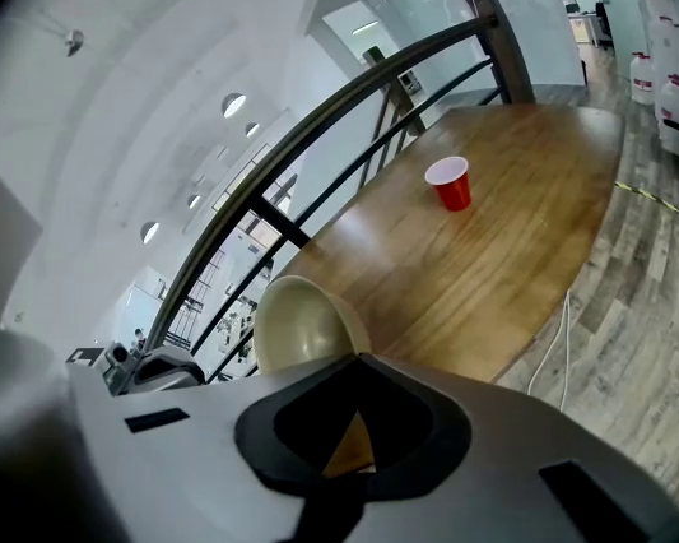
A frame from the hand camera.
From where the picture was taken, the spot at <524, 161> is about 0.24 meters away.
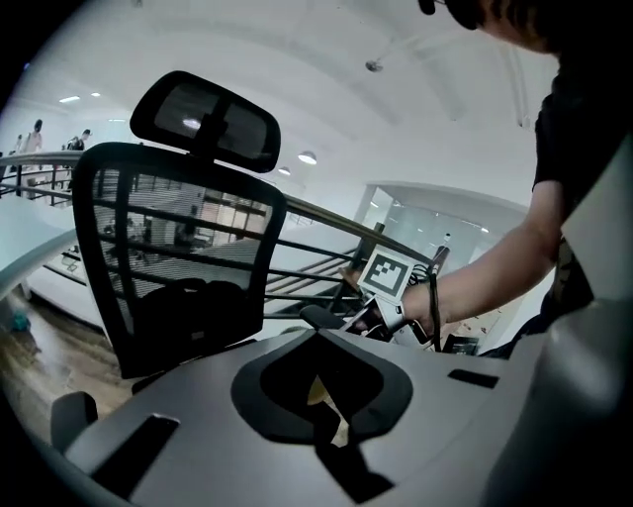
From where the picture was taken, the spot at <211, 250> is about 0.35 meters away.
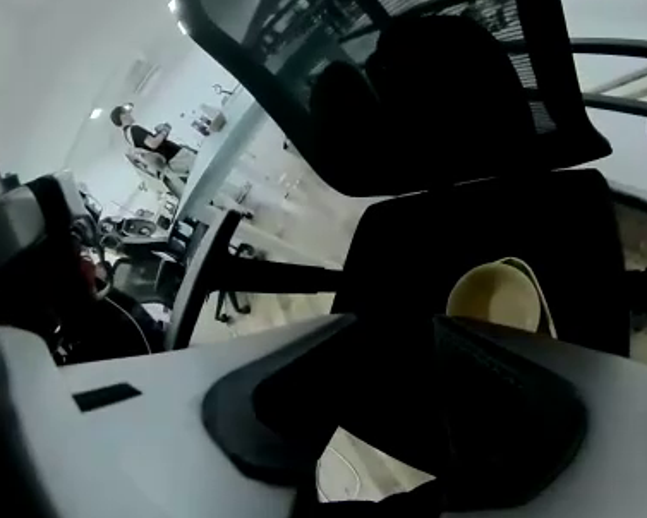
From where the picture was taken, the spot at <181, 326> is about 0.38 meters away.
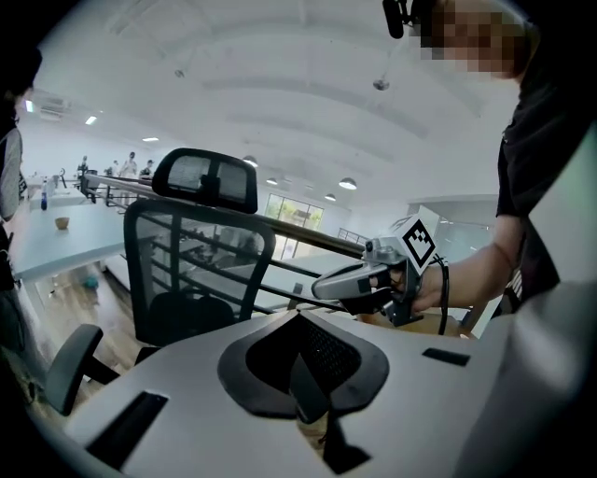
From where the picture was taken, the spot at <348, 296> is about 0.18 meters away.
